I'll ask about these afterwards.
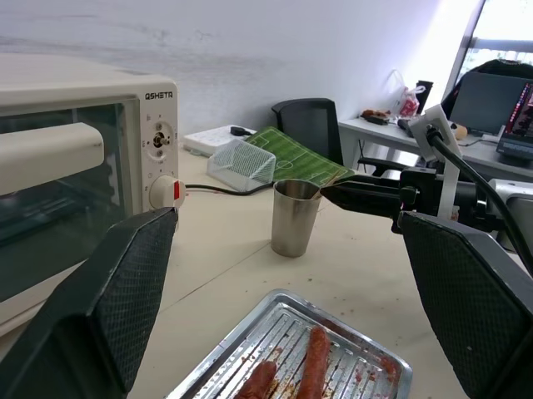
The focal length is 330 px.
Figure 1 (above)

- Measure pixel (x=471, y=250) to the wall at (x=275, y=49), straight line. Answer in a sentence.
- The estimated distance from the wall at (x=275, y=49) to pixel (x=471, y=250) is 38.4 inches.
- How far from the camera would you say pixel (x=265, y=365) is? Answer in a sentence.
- The distance between the camera and pixel (x=265, y=365) comes out to 9.9 inches.
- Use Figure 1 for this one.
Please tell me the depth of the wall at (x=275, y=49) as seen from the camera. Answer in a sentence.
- The depth of the wall at (x=275, y=49) is 36.9 inches.
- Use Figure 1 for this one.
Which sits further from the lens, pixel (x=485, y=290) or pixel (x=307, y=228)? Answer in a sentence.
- Comparing pixel (x=485, y=290) and pixel (x=307, y=228), the more distant object is pixel (x=307, y=228).
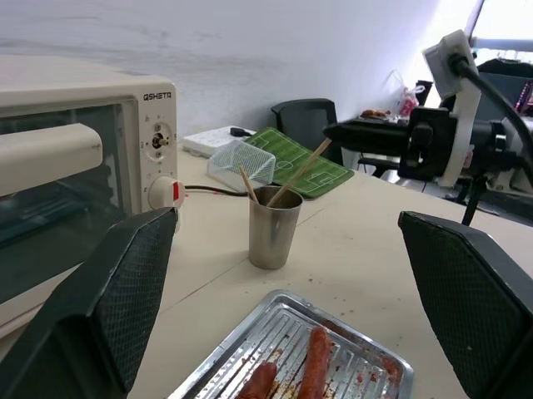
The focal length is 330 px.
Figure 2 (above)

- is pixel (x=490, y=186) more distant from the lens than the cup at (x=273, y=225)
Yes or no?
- No
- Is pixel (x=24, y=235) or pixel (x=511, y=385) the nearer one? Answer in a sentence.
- Between pixel (x=24, y=235) and pixel (x=511, y=385), the one more in the foreground is pixel (x=511, y=385).
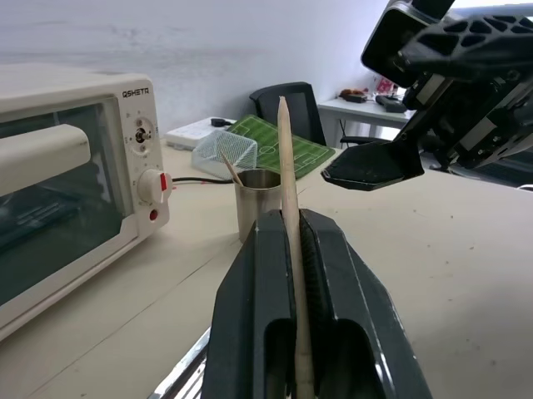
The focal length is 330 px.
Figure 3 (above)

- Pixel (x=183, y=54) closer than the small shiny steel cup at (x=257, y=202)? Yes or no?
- No
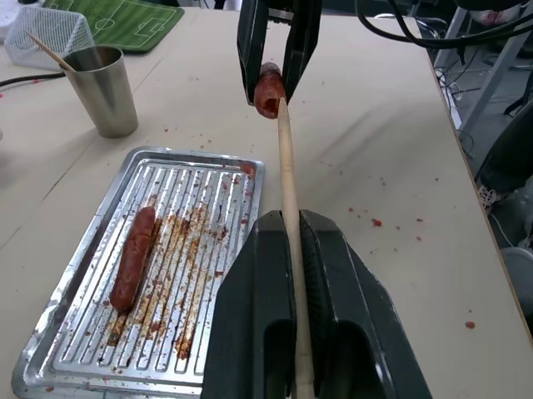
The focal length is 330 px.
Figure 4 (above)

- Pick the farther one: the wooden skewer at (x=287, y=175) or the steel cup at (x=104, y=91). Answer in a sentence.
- Of the pair the wooden skewer at (x=287, y=175) and the steel cup at (x=104, y=91), the one farther out is the steel cup.
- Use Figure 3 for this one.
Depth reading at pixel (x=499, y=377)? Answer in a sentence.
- Pixel (x=499, y=377) lies at roughly 10.1 inches from the camera.
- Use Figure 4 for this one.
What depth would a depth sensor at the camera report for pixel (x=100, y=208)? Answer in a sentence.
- The distance between the lens and pixel (x=100, y=208) is 11.5 inches.
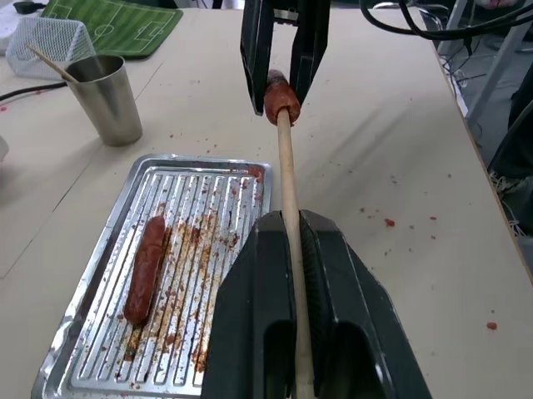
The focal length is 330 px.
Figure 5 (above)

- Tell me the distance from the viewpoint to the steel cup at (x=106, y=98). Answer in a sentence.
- The depth at the steel cup at (x=106, y=98) is 13.4 inches.
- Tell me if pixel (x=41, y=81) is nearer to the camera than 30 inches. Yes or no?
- Yes
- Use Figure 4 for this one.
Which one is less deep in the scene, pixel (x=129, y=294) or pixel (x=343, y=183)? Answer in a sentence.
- Comparing pixel (x=129, y=294) and pixel (x=343, y=183), the smaller distance from the camera belongs to pixel (x=129, y=294).
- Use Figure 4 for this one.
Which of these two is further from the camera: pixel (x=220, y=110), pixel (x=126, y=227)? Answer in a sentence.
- Of pixel (x=220, y=110) and pixel (x=126, y=227), the one with the larger depth is pixel (x=220, y=110).
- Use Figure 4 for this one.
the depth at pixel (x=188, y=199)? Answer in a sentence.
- The distance between the camera and pixel (x=188, y=199) comes out to 12.0 inches.
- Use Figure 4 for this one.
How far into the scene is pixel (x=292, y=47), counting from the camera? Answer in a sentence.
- The estimated depth of pixel (x=292, y=47) from the camera is 6.4 inches.
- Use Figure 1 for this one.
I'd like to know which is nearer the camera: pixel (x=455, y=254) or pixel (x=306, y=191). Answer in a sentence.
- Between pixel (x=306, y=191) and pixel (x=455, y=254), the nearer to the camera turns out to be pixel (x=455, y=254).
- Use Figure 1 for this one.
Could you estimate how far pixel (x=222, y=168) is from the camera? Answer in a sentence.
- The estimated depth of pixel (x=222, y=168) from the camera is 24.9 inches.
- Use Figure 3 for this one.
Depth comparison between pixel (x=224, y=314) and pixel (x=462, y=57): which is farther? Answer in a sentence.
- Comparing pixel (x=462, y=57) and pixel (x=224, y=314), the more distant object is pixel (x=462, y=57).
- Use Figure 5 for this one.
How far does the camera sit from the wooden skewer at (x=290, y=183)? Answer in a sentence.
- Along the camera's viewing axis, the wooden skewer at (x=290, y=183) is 4.2 inches out.
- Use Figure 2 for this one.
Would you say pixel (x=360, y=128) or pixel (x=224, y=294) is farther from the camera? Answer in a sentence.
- As for pixel (x=360, y=128) and pixel (x=224, y=294), the farther away is pixel (x=224, y=294).
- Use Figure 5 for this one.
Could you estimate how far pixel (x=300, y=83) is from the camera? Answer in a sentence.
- The range from the camera to pixel (x=300, y=83) is 6.6 inches.
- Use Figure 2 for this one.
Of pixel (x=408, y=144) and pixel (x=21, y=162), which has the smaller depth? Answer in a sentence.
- Pixel (x=408, y=144) and pixel (x=21, y=162) differ in depth, and the closer of them is pixel (x=21, y=162).
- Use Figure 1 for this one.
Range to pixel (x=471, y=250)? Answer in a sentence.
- Looking through the camera, pixel (x=471, y=250) is about 2.7 inches away.
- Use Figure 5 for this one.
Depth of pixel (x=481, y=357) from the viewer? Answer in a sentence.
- Along the camera's viewing axis, pixel (x=481, y=357) is 8.0 inches out.
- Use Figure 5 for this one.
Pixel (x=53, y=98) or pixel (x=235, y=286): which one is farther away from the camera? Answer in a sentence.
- Seen from the camera, of pixel (x=53, y=98) and pixel (x=235, y=286) the further one is pixel (x=53, y=98).
